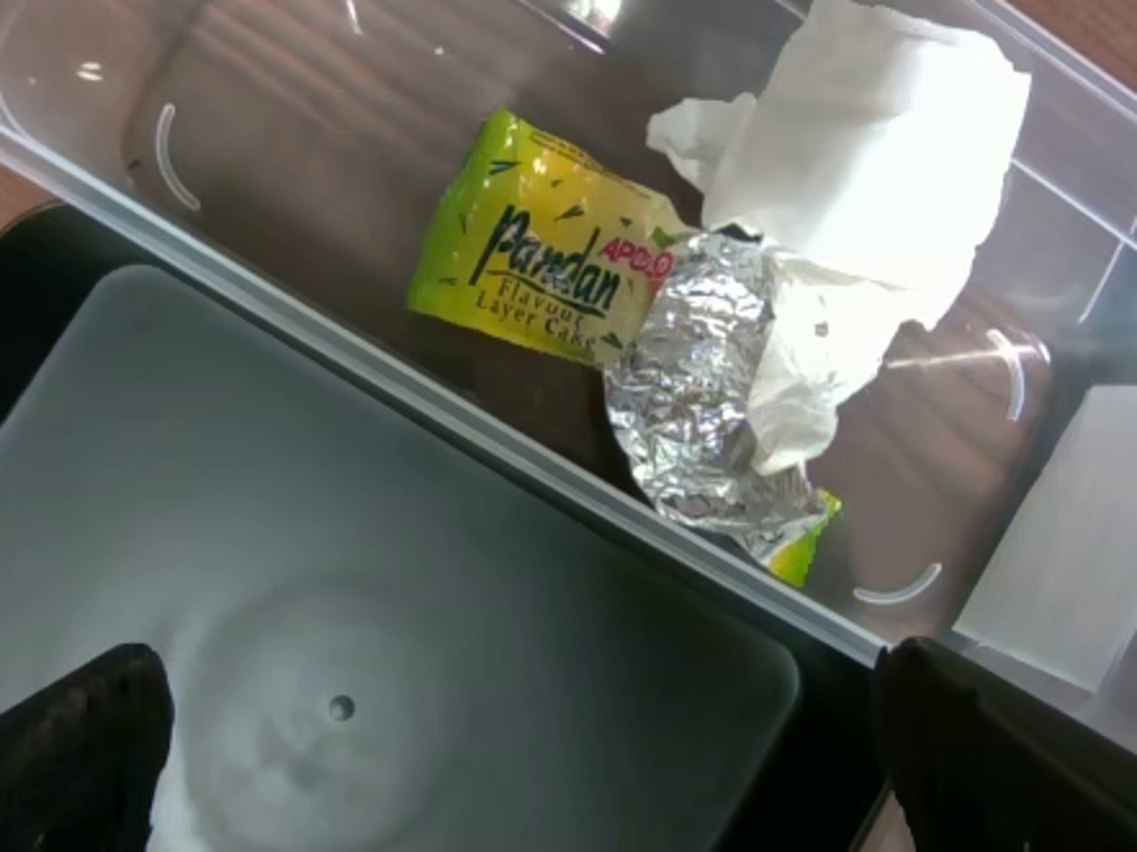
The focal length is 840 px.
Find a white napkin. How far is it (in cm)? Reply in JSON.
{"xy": [855, 171], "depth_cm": 20.1}
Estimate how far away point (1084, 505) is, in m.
0.242
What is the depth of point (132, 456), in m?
0.236
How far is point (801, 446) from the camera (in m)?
0.231
